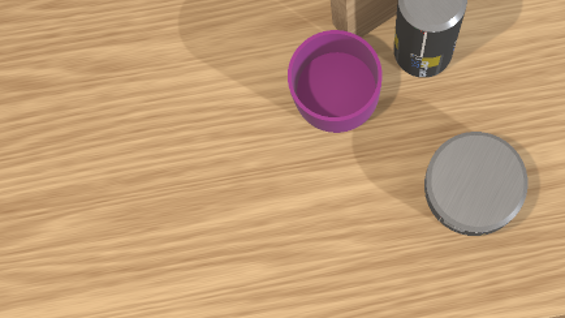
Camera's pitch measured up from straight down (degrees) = 12
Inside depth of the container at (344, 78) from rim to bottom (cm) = 4.7
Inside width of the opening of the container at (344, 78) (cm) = 7.3
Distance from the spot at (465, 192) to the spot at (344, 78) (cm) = 15.1
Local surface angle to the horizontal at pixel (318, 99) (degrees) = 0
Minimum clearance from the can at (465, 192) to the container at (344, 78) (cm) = 6.5
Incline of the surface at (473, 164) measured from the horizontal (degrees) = 0
